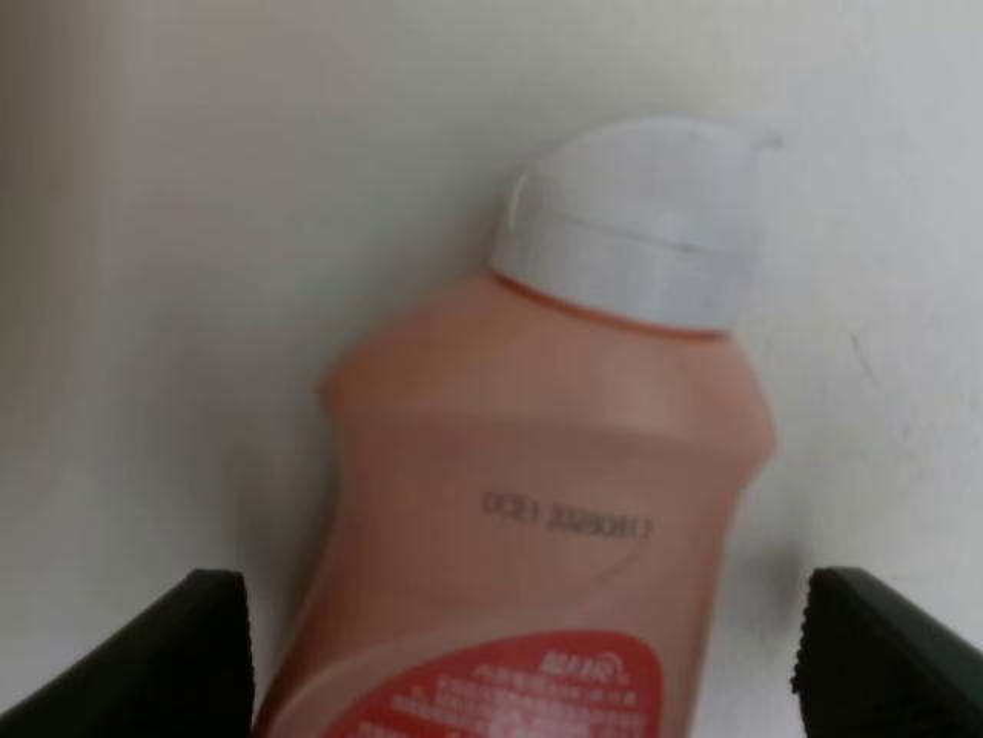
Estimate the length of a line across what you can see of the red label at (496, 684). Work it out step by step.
Actual size ≈ 2.8 cm
Endpoints: (383, 684), (661, 684)
Size in pixels = 661 − 383 = 278 px
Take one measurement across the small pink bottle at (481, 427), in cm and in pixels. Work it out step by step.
Actual size ≈ 4.4 cm
Endpoints: (326, 397), (748, 480)
Size in pixels = √((748 − 326)² + (480 − 397)²) = 430 px
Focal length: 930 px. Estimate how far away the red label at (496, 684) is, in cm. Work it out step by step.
Depth = focal length × actual size / size in pixels = 930 × 2.8 / 278 = 9.4 cm
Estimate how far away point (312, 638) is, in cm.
9.9
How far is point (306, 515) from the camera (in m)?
0.12
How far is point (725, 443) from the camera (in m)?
0.09
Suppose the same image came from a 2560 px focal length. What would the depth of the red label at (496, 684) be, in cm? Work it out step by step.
Depth = focal length × actual size / size in pixels = 2560 × 2.8 / 278 = 25.8 cm
